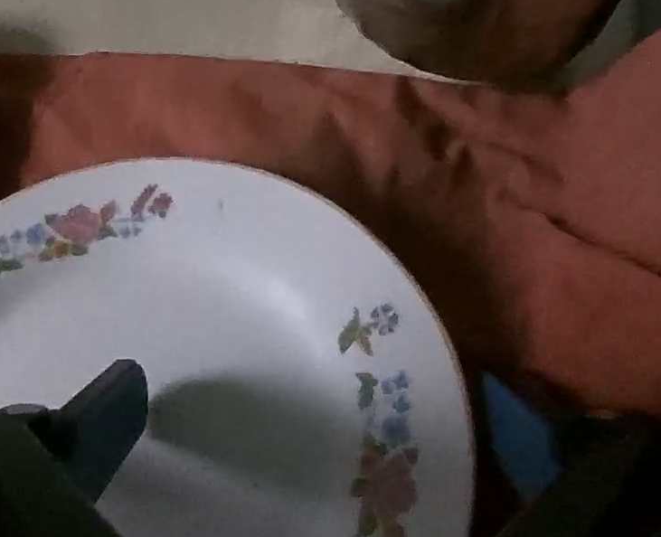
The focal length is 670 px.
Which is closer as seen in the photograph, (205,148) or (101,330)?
(101,330)

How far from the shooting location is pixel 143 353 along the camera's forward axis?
0.172 meters

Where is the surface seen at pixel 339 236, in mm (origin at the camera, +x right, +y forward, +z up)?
(2, 175, 8)

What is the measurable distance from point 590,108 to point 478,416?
10.1 centimetres

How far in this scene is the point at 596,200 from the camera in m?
0.167

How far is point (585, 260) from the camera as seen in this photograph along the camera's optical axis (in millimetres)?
161

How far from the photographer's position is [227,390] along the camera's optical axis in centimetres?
16.5

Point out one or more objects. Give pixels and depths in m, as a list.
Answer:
- small flowered plate (202, 315): 0.177 m

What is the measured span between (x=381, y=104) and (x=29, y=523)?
0.179 meters

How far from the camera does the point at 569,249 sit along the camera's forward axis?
0.548 ft

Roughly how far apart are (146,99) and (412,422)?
0.148 m

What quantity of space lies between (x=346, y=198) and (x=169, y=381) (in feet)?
0.240

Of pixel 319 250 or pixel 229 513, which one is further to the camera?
pixel 319 250

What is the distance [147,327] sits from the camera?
176 mm

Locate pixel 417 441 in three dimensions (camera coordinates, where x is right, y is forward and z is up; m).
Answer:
(0.020, 0.147, -0.039)

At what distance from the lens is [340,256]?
173 millimetres

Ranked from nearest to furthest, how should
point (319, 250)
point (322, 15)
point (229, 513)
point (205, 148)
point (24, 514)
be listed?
point (24, 514) → point (229, 513) → point (319, 250) → point (205, 148) → point (322, 15)

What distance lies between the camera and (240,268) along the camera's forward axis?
18.0 centimetres
